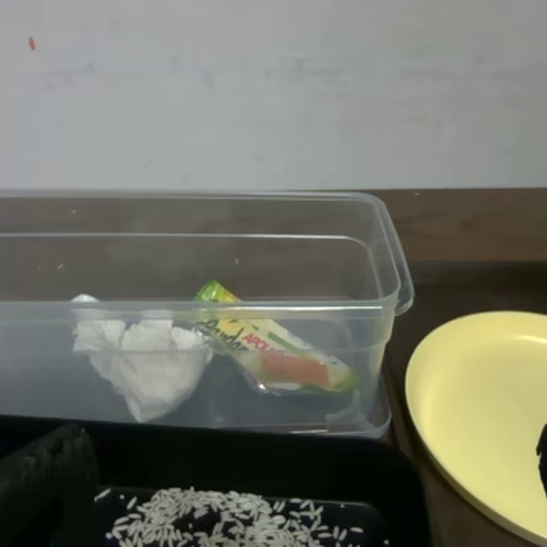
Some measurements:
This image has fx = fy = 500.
[INFO] forward end effector travel left to the yellow plate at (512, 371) (centimetres): 21
[INFO] viewer distance to the white tissue (centimetres): 26
[INFO] the white tissue horizontal side vs hand: left
[INFO] left or right from the gripper to the yellow plate: right
